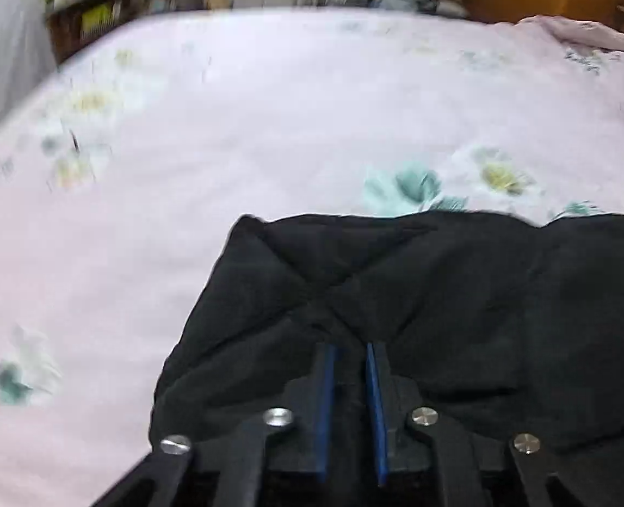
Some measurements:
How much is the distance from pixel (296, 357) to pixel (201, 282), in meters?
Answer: 0.127 m.
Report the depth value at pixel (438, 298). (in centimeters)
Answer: 11.9 cm.
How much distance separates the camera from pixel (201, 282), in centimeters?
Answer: 21.6 cm.
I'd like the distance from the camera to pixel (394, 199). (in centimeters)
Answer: 27.2 cm.
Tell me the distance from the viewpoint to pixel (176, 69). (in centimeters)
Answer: 44.7 cm.
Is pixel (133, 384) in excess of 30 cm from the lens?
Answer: No.
